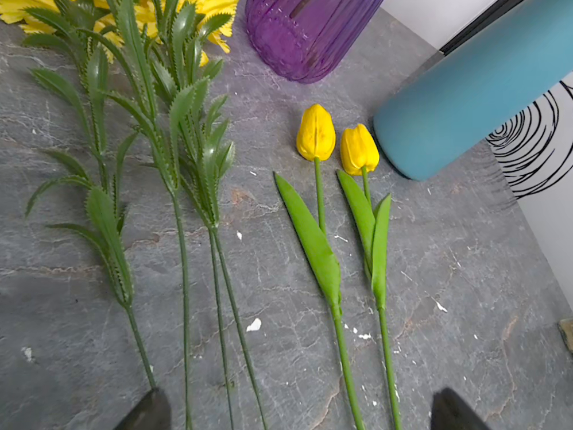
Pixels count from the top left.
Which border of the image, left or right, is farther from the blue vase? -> Left.
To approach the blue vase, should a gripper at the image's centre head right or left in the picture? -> Right.
